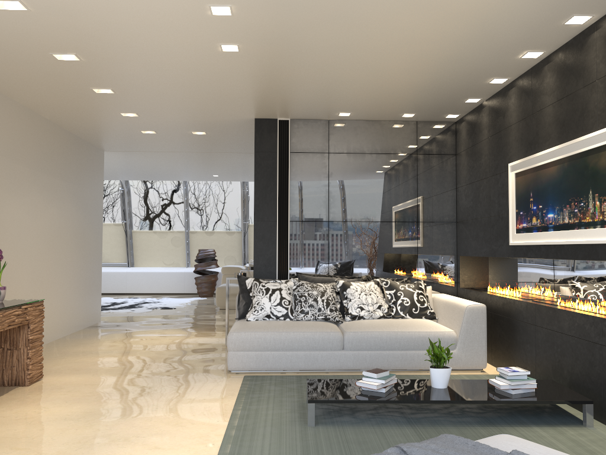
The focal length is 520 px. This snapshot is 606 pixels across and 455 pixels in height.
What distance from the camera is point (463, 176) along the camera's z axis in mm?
6520

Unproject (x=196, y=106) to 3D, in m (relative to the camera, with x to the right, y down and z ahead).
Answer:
(-1.24, -1.42, 6.15)

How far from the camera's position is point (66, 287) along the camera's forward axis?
743 centimetres

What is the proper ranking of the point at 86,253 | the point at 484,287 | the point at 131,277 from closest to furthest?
the point at 484,287 → the point at 86,253 → the point at 131,277

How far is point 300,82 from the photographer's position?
17.2ft

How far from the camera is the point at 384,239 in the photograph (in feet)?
22.0

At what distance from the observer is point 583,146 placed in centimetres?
393

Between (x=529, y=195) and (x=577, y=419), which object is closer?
(x=577, y=419)

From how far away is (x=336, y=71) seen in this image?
4923 millimetres

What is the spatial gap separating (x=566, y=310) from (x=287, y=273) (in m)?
3.36

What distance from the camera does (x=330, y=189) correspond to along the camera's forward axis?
22.0ft

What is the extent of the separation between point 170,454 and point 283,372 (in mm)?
2150

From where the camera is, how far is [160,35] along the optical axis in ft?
13.5

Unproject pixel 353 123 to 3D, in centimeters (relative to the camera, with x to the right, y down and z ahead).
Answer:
(65, -134, 675)

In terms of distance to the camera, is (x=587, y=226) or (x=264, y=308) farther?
(x=264, y=308)

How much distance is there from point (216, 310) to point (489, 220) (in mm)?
6454

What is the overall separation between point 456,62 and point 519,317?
2444 mm

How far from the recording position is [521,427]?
362cm

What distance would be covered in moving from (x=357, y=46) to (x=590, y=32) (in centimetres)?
174

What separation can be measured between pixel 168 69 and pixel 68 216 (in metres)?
3.58

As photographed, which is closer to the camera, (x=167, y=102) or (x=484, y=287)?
(x=167, y=102)

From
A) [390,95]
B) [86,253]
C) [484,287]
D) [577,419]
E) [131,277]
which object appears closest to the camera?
[577,419]

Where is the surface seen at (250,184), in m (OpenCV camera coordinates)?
(-1.42, -1.15, 14.08)
